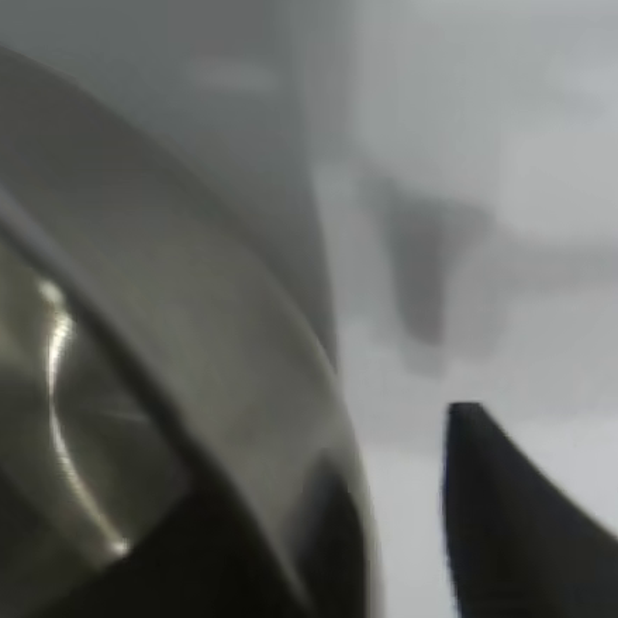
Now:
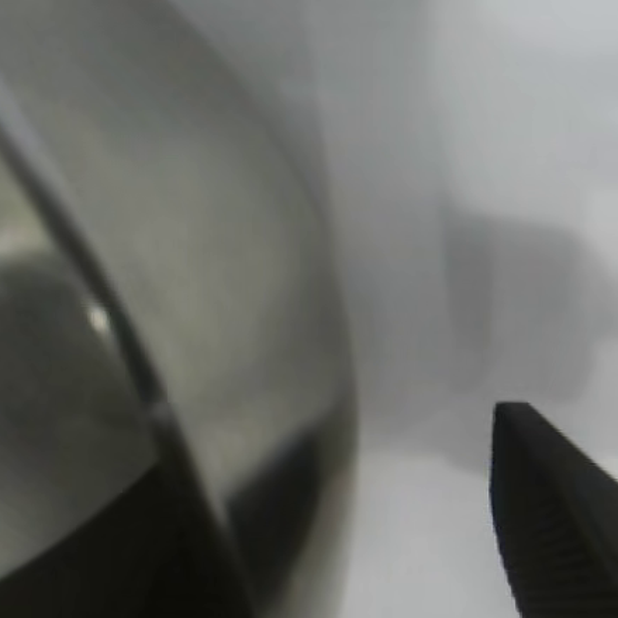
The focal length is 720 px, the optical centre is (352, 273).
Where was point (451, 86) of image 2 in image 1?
out of view
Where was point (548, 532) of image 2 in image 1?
on the gripper
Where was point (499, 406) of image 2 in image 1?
on the gripper
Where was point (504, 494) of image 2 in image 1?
on the gripper
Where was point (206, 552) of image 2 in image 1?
on the gripper
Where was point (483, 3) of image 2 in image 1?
out of view
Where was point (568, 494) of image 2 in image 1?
on the gripper
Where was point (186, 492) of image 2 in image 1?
on the gripper
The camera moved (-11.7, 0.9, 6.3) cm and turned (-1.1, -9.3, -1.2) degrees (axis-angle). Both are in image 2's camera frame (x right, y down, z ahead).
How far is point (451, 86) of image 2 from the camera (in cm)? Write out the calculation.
Match in image 1: out of view, so can't triangulate
Depth ≈ 12.8 cm
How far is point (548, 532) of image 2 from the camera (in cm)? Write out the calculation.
Match in image 1: it moves with the camera, so can't triangulate
Depth ≈ 9.2 cm
